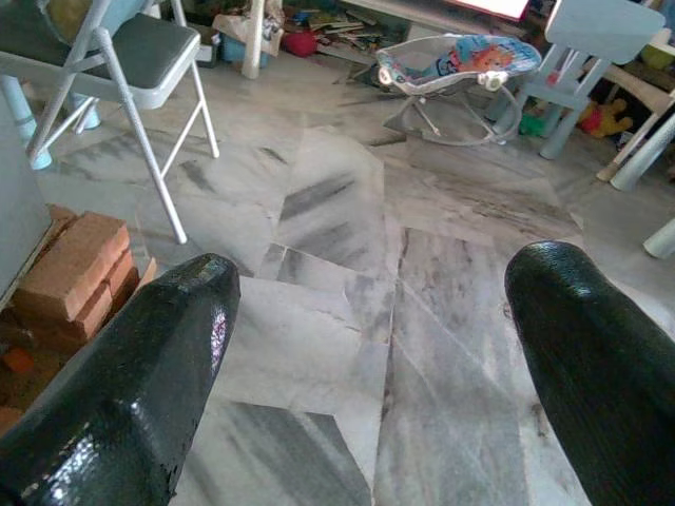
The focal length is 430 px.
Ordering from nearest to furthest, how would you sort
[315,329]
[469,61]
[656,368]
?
[656,368] < [315,329] < [469,61]

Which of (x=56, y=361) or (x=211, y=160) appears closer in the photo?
(x=56, y=361)

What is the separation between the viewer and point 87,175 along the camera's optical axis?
1.178 meters

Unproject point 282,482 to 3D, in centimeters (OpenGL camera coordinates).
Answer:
(-10.0, -42.0, -76.5)

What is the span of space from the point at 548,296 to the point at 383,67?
1805mm

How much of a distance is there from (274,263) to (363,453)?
500mm

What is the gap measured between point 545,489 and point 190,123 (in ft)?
3.840

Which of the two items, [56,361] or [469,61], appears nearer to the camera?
[56,361]

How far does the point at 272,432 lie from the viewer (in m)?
0.817

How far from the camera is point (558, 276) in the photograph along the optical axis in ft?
0.274

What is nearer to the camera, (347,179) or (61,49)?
(61,49)

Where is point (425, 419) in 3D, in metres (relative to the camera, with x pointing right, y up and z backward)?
(0.184, -0.359, -0.899)

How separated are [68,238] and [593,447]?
34.82 inches

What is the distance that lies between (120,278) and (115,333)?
2.903 feet

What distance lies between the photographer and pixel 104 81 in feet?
2.571

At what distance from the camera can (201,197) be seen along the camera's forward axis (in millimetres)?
1215

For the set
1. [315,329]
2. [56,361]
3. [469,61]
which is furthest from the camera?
[469,61]

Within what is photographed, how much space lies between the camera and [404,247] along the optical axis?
125.5cm

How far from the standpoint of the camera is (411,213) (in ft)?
4.518

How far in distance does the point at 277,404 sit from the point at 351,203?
0.685 meters

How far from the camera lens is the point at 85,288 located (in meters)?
0.742

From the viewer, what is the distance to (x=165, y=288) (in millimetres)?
76

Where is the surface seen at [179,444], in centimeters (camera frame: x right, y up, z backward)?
(-2.6, -3.3, -7.1)
